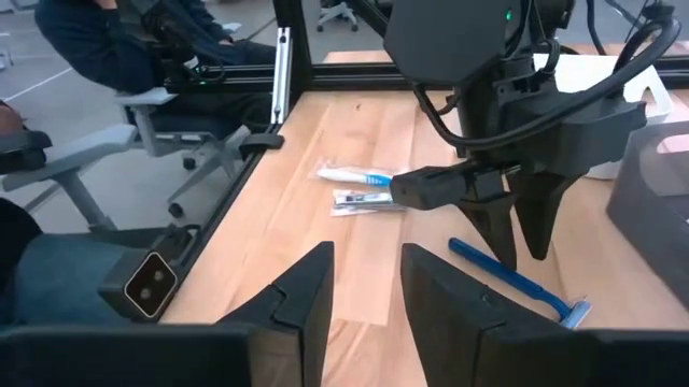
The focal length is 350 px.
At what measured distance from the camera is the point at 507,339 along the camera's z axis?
0.054 metres

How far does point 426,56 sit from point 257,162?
0.321m

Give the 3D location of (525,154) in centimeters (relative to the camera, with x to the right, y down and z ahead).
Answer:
(12.0, -2.7, 22.6)

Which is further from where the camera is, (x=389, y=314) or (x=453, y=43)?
(x=389, y=314)

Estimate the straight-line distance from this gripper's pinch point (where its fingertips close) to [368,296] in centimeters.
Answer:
19.9

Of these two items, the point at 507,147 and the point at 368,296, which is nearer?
the point at 507,147

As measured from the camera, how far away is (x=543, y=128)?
0.199 metres

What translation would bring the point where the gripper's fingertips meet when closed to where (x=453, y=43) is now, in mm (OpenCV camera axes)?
(47, -96, 69)

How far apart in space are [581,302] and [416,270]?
9.79 inches

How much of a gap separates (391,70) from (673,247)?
1.476ft

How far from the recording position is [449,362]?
71mm

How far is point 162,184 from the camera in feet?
5.136

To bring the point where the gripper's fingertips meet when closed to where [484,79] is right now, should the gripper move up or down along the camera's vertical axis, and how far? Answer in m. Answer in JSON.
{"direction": "up", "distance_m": 0.094}

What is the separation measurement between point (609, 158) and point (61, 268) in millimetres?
663

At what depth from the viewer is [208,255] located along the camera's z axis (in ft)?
1.152

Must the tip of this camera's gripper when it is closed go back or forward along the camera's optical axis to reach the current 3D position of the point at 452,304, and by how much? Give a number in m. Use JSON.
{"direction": "back", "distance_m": 0.040}

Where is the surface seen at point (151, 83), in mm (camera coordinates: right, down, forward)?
(-382, -225, 698)

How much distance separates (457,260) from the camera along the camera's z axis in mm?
313

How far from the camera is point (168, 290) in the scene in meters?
0.308

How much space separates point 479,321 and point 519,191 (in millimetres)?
254

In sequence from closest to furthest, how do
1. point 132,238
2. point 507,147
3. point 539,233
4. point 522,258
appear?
point 507,147
point 539,233
point 522,258
point 132,238

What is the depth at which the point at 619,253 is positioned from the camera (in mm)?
300

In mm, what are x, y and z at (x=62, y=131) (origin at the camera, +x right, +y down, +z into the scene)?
(-1675, -384, 2085)

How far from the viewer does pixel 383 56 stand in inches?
26.61

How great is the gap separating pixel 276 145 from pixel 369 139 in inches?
5.06

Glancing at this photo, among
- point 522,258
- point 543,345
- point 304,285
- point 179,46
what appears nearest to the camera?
point 543,345
